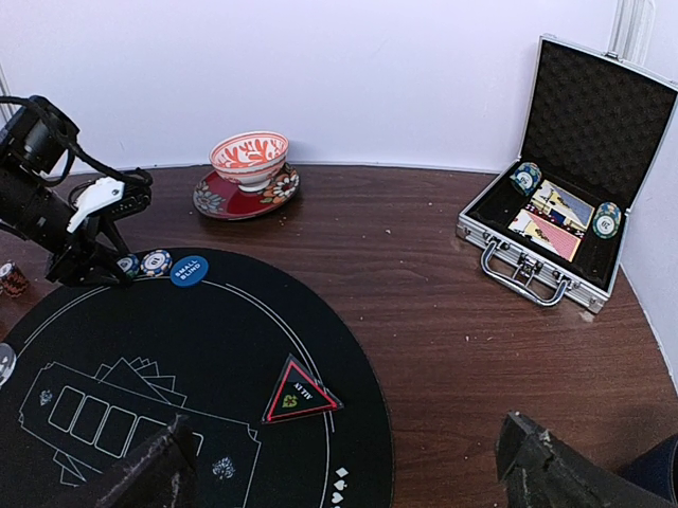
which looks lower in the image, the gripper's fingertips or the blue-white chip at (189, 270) the gripper's fingertips
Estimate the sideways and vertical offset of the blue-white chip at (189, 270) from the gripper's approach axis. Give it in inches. 7.3 in to the left, then 3.6 in down
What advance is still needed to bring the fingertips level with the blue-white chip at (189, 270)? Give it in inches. roughly 11.4 in
